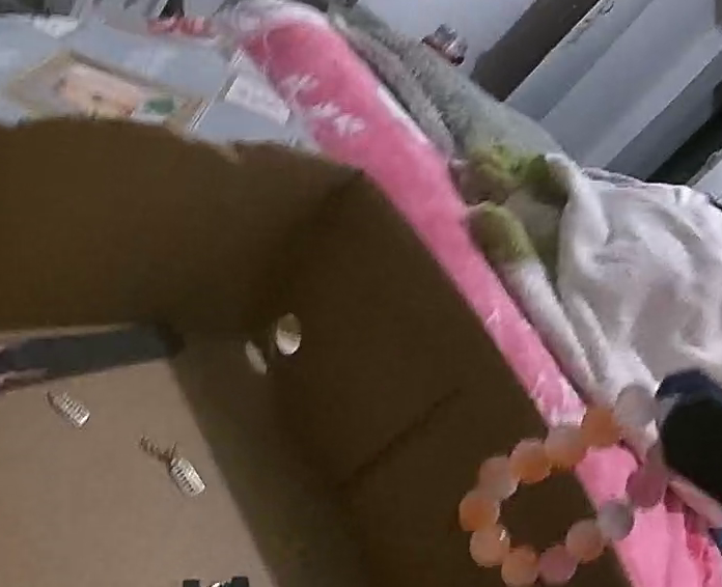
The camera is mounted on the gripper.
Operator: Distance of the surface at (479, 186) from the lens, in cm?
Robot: roughly 65.4 centimeters
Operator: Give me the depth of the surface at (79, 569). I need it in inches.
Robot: roughly 7.4 inches
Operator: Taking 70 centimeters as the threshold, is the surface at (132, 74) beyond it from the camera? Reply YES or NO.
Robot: NO
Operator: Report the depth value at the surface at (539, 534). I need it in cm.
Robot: roughly 22.4 centimeters
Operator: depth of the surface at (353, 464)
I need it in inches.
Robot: roughly 11.1 inches
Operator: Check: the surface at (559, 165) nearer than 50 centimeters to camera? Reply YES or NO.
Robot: NO
